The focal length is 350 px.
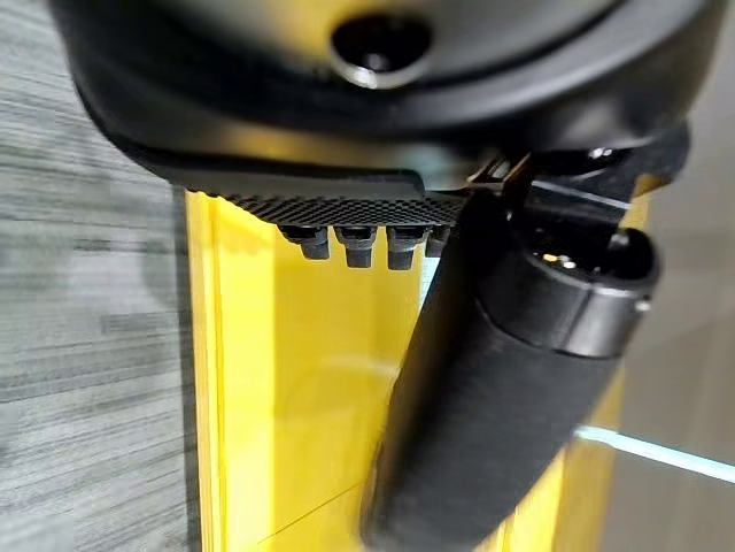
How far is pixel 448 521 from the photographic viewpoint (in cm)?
9.6

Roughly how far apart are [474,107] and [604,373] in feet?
0.19

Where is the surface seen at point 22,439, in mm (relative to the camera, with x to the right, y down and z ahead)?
(-503, 206, 469)

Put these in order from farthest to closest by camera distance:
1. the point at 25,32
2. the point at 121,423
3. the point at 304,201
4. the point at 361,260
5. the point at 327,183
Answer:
the point at 121,423 > the point at 25,32 > the point at 361,260 > the point at 304,201 > the point at 327,183

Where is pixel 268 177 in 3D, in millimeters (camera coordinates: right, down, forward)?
(-21, -20, 63)

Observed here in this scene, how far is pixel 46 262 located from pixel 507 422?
2.054 feet

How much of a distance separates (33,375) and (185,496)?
1.114 ft

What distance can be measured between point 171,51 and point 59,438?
686 millimetres

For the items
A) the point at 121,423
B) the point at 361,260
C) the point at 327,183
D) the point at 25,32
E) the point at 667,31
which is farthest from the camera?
the point at 121,423

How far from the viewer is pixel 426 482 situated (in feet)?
0.30

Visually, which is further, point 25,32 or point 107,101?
point 25,32

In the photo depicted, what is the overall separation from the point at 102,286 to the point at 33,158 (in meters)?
0.18

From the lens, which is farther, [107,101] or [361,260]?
[361,260]

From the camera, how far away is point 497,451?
0.269 feet

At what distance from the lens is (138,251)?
541 millimetres

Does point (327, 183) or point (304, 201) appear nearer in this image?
point (327, 183)

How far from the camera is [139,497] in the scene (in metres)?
0.59

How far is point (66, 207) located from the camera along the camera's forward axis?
47.2 centimetres

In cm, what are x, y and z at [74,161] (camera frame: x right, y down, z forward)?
(-42.8, -17.5, 47.2)

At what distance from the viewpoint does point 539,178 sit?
62 millimetres

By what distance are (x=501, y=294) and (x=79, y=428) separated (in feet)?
2.26

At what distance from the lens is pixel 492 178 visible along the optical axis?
65 mm

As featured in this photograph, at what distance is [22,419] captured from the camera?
46.6 cm
